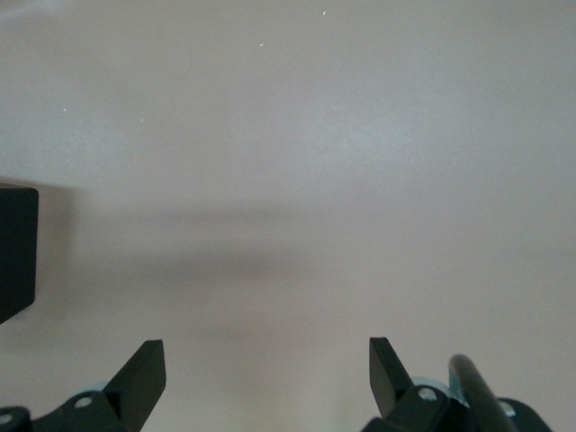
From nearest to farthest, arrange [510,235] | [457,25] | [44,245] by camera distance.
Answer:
[457,25]
[510,235]
[44,245]

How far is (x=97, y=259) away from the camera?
0.65 meters

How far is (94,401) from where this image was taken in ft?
0.34

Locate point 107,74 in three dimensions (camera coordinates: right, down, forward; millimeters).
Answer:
(-317, -248, 598)

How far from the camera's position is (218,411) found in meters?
0.68

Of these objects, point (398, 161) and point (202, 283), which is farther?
point (202, 283)

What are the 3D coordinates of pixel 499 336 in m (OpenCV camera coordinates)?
(0.383, 0.218, 0.633)

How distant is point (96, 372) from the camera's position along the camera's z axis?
68.1 cm

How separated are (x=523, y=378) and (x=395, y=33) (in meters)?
0.66

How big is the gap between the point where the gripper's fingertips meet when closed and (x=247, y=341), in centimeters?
52.8

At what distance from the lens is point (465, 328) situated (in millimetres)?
634

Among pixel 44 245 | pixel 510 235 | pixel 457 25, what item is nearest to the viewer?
pixel 457 25

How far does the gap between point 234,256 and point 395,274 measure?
29.3 centimetres

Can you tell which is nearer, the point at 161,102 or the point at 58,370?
the point at 161,102

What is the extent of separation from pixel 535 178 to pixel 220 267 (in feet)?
1.88

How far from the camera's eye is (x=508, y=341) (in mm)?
634

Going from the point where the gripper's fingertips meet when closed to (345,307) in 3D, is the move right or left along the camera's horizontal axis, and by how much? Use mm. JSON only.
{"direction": "right", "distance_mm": 111}

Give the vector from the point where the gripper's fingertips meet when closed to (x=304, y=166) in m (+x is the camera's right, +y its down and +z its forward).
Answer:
(0.036, -0.147, 0.442)

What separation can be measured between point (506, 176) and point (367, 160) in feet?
0.79

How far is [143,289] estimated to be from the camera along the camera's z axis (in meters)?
0.65

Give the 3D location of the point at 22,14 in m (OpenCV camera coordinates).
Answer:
(-0.457, -0.345, 0.591)

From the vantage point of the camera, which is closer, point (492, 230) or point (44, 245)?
point (492, 230)

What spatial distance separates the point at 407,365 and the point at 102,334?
1.923 feet

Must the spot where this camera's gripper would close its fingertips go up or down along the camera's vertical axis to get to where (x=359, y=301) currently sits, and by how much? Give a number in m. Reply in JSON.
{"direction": "down", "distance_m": 0.095}

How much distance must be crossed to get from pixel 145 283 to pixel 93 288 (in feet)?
0.34

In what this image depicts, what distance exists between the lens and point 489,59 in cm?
56.8

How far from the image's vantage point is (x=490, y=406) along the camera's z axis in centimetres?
10.1
